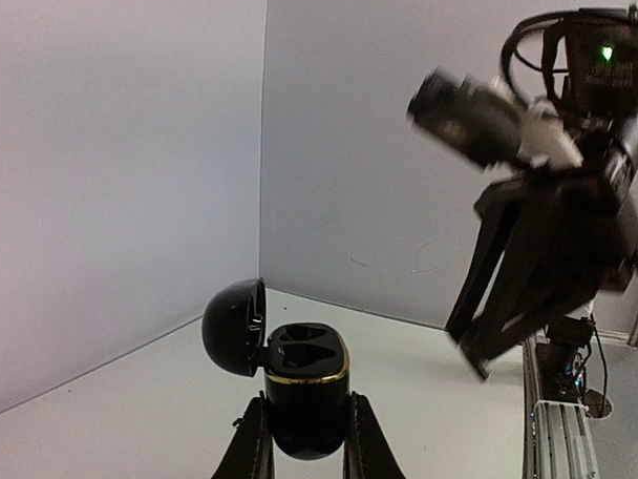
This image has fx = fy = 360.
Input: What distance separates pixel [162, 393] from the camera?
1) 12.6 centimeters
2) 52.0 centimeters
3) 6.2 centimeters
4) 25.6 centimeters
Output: 2
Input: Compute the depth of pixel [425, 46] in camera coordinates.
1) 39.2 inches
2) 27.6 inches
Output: 2
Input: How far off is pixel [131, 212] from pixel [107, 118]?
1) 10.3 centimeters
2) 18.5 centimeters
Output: 2
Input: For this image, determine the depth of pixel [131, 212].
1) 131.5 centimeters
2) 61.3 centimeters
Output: 2
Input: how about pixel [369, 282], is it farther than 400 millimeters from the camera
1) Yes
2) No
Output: 1
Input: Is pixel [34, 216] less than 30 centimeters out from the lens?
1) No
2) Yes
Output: 1
